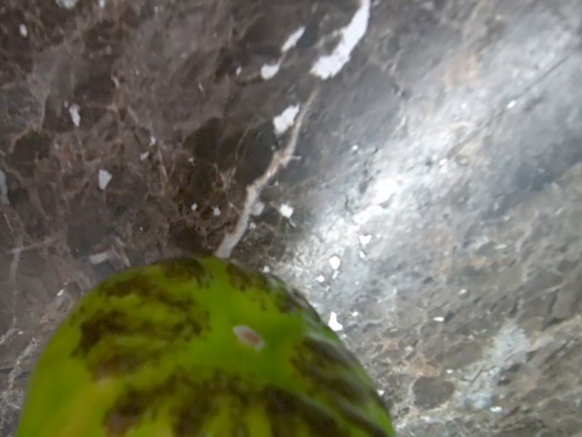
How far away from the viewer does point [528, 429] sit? In this image, the depth of point [528, 429] is roughly 176mm.
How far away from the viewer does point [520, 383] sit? In this image, the depth of point [520, 383] is roughly 164mm.
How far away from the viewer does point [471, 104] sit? In this image, the depth of point [471, 104] is roughly 117mm.
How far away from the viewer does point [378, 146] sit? In this image, the depth of point [378, 146] is roughly 119mm.
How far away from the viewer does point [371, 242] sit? In this image, the depth of point [371, 242] is roughly 133mm.
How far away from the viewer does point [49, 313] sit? In this image, the depth of point [49, 313] is roughly 134mm.
